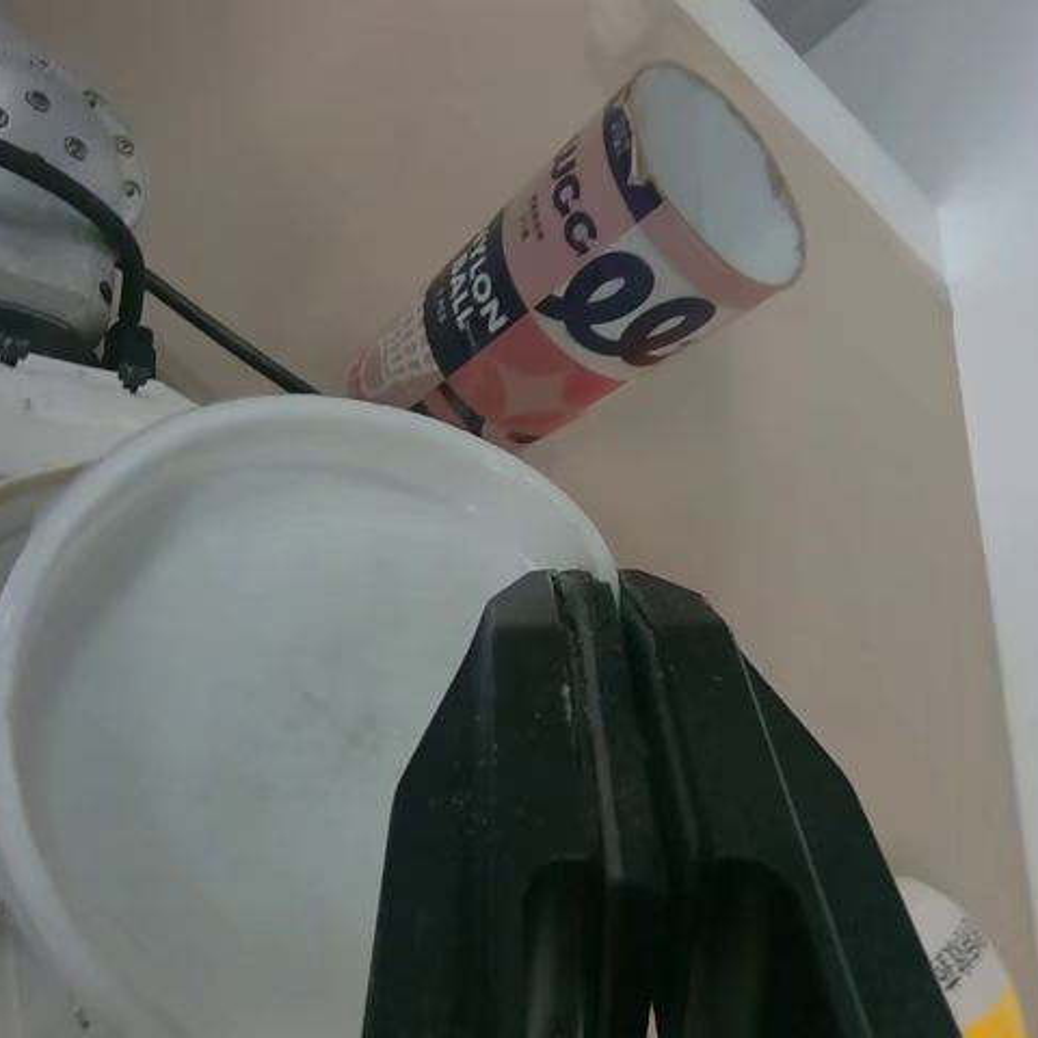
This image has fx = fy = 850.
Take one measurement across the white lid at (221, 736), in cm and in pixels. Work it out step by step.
Physical span ~ 6.4 cm
Opposite edges: (77, 990), (405, 413)
Span in pixels = sqrt((405 - 77)**2 + (990 - 413)**2) = 664 px
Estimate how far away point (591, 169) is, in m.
0.229
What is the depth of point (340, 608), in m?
0.102
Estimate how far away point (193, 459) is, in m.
0.088
